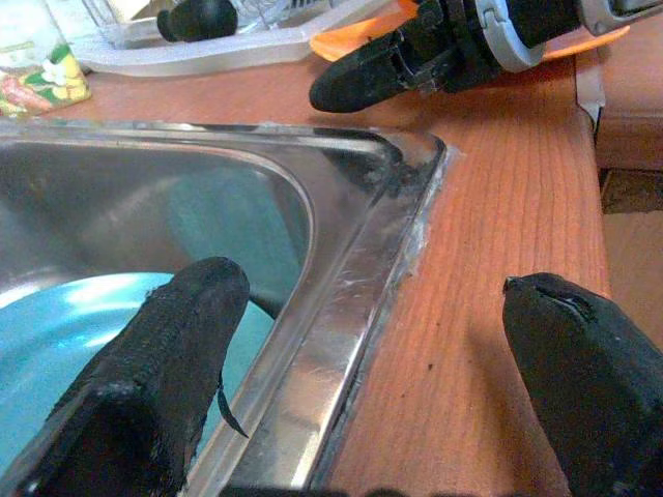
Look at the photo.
Estimate depth: the spot at pixel (559, 392). Reply in plain English. The depth is 3.1 inches.
the spot at pixel (452, 82) further than 5 inches from cam Yes.
What's the difference between how far the spot at pixel (418, 384) is and how far the spot at pixel (572, 427) is from the camera? Reply in plain English. I'd say 1.7 inches.
